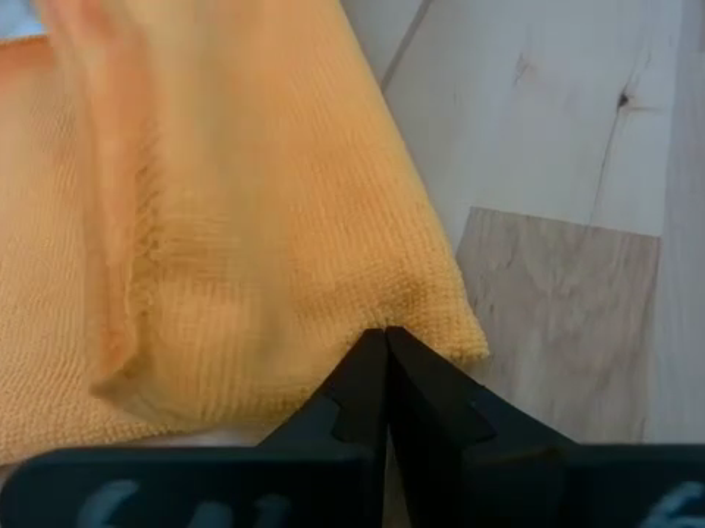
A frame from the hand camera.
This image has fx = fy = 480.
Which sits further from the lens, pixel x=478, y=335 or pixel x=221, y=43?
Answer: pixel x=221, y=43
Which sits further from the lens, pixel x=354, y=399 or pixel x=181, y=141?
Answer: pixel x=181, y=141
Which sits further from the lens, pixel x=328, y=311 or pixel x=191, y=68?
Answer: pixel x=191, y=68
what is distance of pixel x=410, y=351 to the camera
Answer: 9.1 cm
